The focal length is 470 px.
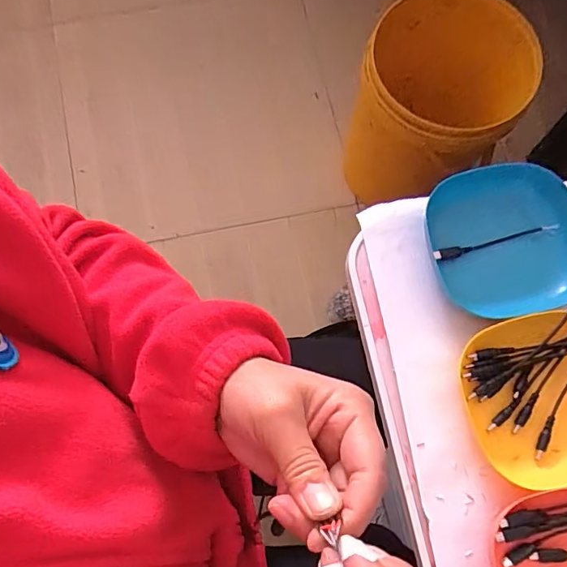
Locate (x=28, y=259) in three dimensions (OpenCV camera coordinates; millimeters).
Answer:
(-137, -11, 248)

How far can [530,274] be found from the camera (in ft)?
1.502

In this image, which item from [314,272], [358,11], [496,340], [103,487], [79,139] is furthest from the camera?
[358,11]

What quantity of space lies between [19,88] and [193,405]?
1283mm

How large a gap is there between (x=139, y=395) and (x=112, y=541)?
80 mm

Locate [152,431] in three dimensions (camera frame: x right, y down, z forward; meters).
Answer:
(-0.078, 0.089, 0.265)

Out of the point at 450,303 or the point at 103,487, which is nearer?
the point at 103,487

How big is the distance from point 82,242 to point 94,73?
105.2 cm

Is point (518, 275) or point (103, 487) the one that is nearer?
point (103, 487)

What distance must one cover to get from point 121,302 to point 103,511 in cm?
13.6

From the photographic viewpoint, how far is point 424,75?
101.4 cm

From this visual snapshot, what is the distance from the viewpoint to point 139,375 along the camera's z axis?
269mm

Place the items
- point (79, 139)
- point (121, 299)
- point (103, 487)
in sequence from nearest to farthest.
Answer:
point (103, 487) < point (121, 299) < point (79, 139)

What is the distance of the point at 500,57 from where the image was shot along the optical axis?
0.972m

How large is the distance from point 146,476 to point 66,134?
1164 mm

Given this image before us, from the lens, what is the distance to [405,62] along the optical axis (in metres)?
0.991

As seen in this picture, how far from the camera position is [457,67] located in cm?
99.4

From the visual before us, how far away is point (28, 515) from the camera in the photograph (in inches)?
7.27

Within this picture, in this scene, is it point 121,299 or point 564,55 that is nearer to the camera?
point 121,299

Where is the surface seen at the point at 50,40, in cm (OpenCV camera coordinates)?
(-52.8, -53.1, 112.8)

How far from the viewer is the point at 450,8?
90.4cm

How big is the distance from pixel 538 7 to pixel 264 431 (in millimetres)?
1387

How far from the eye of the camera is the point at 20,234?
0.245m
